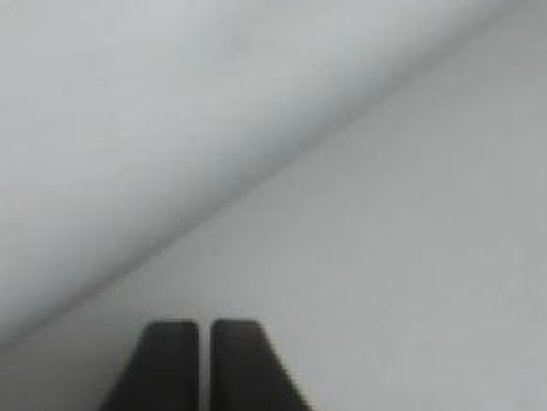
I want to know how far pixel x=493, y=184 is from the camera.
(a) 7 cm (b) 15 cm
b
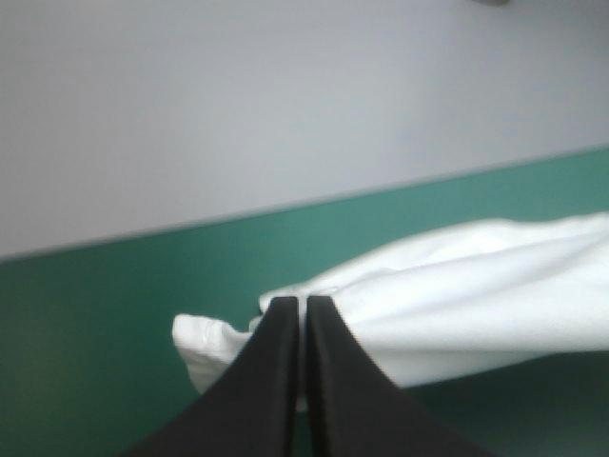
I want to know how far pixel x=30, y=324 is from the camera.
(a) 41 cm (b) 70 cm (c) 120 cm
a
